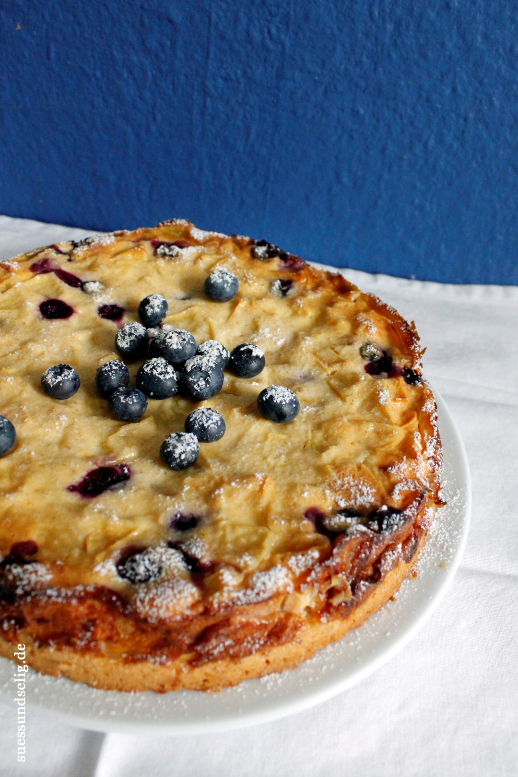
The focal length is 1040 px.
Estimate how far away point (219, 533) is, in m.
0.45
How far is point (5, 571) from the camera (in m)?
0.43
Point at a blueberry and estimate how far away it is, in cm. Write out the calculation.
Pixel: (101, 480)
Opposite edges: (67, 490), (130, 469)
Span in the image = √((130 - 67)² + (490 - 469)²) = 66 px
Physical span ≈ 3.0 cm
Distance from the camera = focal length · physical span / span in the image = 1040 · 3.0 / 66 = 47.3 cm
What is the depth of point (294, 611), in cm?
44.0
